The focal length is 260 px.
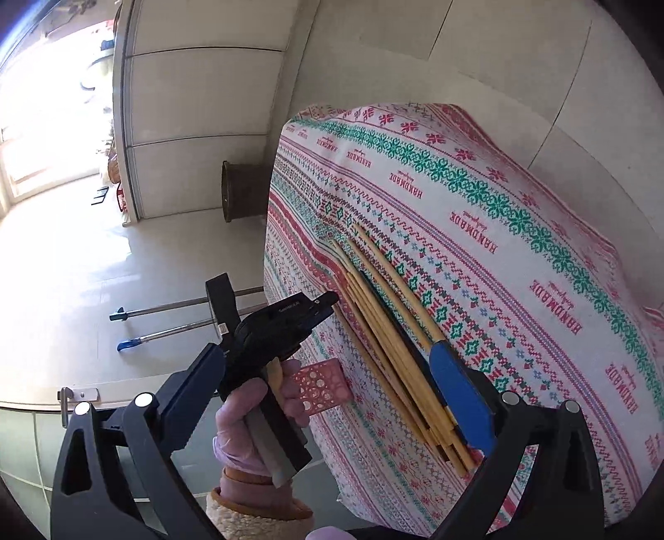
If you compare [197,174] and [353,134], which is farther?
[197,174]

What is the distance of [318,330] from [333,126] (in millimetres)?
297

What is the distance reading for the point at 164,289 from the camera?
849 millimetres

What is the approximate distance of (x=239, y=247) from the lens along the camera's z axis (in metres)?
1.086

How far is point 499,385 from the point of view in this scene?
0.135 metres

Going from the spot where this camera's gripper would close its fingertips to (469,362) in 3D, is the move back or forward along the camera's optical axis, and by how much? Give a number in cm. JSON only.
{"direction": "forward", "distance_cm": 3.0}

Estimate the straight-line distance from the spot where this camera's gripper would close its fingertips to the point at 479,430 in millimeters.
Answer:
85

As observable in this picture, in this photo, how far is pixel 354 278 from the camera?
0.281m

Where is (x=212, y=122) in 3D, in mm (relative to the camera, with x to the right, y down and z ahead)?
(-482, -637, 856)

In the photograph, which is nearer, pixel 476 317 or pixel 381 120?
pixel 476 317

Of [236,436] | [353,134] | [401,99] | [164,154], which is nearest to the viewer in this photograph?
[236,436]

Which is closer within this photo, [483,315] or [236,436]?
[483,315]

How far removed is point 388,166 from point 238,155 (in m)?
1.061

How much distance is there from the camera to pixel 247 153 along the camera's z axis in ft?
3.466

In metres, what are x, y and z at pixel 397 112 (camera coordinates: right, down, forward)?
(0.067, -0.154, 0.202)

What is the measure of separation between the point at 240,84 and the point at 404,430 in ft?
3.817

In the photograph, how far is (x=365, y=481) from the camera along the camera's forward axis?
33.4cm

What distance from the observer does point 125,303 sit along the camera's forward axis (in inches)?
29.61

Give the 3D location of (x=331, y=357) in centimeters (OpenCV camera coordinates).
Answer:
(0.6, 12.6, 37.4)

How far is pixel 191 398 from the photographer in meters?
0.075

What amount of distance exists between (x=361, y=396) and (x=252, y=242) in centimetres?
95.2

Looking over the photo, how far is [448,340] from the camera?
0.177m

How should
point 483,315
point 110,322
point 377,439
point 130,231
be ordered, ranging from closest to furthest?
point 483,315, point 377,439, point 110,322, point 130,231

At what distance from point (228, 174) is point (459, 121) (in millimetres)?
873

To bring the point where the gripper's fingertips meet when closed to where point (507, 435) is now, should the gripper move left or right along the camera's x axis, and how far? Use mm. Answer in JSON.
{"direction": "right", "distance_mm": 49}

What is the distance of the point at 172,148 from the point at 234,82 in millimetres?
381

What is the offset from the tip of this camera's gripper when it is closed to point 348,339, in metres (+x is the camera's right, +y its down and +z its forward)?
(0.026, 0.046, 0.188)
